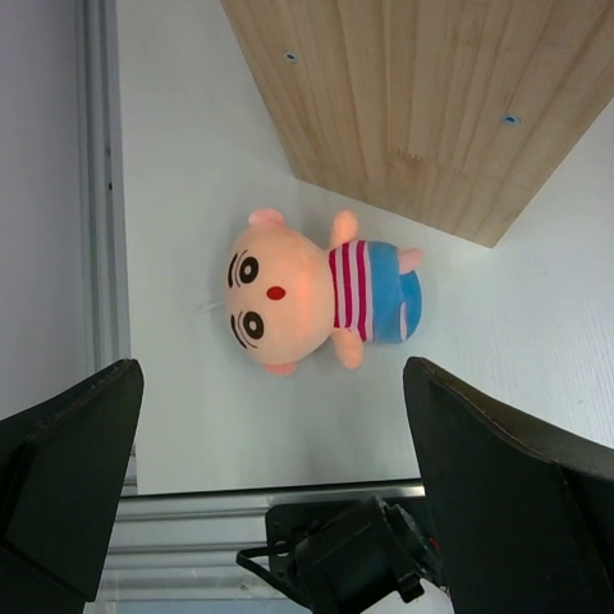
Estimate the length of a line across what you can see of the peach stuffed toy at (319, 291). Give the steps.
Actual size: about 15.9 cm
Opposite edges: (227, 291), (420, 291)
Size in pixels = 420 - 227 = 193 px
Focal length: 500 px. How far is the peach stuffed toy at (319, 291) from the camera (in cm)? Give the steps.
Distance from the camera = focal length * actual size / size in pixels = 500 * 15.9 / 193 = 41.2 cm
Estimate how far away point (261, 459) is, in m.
0.469
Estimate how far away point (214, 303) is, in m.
0.504
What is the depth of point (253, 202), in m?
0.511
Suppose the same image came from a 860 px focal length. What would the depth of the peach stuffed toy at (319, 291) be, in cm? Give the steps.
Distance from the camera = focal length * actual size / size in pixels = 860 * 15.9 / 193 = 70.8 cm
